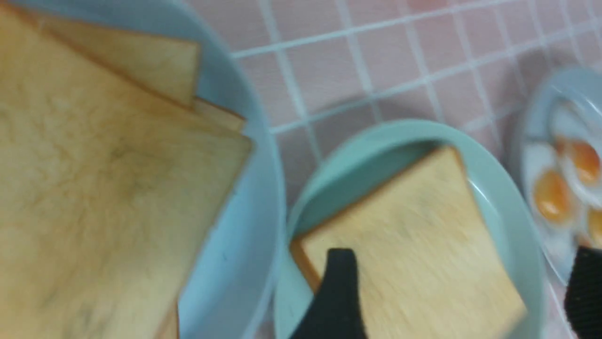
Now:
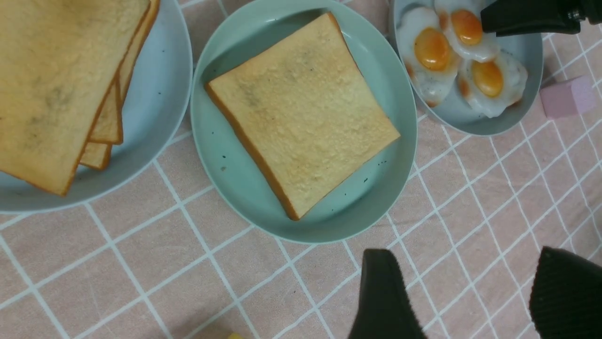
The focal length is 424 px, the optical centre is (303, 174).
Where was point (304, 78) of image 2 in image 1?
[420, 235]
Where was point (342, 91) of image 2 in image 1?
[464, 251]
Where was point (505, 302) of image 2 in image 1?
out of view
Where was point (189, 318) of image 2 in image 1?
out of view
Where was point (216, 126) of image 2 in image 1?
[297, 302]
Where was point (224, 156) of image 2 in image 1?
out of view
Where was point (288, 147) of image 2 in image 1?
[398, 338]
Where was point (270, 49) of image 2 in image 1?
[381, 193]
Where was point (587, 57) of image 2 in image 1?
out of view
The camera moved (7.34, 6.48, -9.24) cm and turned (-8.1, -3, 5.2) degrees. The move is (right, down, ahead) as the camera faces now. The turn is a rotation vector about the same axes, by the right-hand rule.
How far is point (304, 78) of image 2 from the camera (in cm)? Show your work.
Same point in image 1: (420, 235)
Lens distortion: small
With the camera's turn undone = (420, 235) rotated by (8.1, 3, -5.2) degrees = (446, 163)
Disparity in x = 446 - 304 = 142 px
Pixels from centre = 446 - 303 = 143 px
Depth = (focal length · move right - pixels from centre · move ahead) / disparity = (424 · 7.34 - 143 · (-9.24)) / 142 = (3112.16 - (-1321.32)) / 142 = 4433.48 / 142 = 31.2 cm
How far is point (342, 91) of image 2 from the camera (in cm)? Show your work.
Same point in image 1: (464, 251)
Lens distortion: small
With the camera's turn undone = (464, 251) rotated by (8.1, 3, -5.2) degrees = (491, 175)
Disparity in x = 491 - 342 = 149 px
Pixels from centre = 491 - 303 = 188 px
Depth = (focal length · move right - pixels from centre · move ahead) / disparity = (424 · 7.34 - 188 · (-9.24)) / 149 = (3112.16 - (-1737.12)) / 149 = 4849.28 / 149 = 32.5 cm
